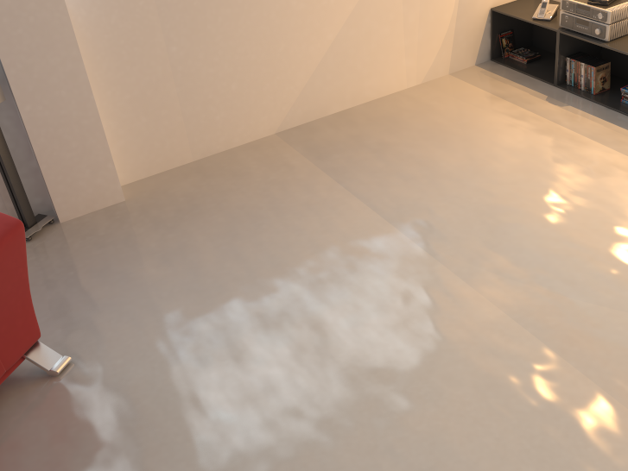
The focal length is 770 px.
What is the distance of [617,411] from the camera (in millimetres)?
2836

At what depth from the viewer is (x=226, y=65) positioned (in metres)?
4.80

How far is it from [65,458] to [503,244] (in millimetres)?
2234

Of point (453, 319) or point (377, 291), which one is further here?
point (377, 291)

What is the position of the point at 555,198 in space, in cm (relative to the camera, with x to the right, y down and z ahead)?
(129, -20, 409)

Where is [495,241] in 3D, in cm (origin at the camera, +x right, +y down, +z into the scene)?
(91, 3, 383)

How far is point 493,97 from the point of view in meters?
5.24

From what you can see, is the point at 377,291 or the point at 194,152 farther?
the point at 194,152

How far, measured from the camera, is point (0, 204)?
4.51 metres

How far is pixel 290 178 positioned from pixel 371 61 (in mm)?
1209

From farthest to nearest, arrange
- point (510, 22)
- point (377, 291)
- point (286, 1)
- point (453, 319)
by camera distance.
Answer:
point (510, 22), point (286, 1), point (377, 291), point (453, 319)

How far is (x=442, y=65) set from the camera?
560 cm

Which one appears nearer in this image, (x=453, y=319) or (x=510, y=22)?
(x=453, y=319)

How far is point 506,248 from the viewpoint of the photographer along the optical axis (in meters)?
3.77

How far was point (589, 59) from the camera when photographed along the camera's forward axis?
5062mm

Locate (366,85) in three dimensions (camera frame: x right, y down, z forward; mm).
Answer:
(369, -1048, 5366)

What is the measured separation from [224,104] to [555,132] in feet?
6.83

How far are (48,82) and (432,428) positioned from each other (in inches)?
108

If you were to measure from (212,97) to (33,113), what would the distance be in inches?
44.7

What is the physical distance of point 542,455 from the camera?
271cm

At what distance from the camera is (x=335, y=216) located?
421 centimetres

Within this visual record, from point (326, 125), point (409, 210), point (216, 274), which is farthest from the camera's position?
point (326, 125)

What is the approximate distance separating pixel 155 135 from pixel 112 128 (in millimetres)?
272
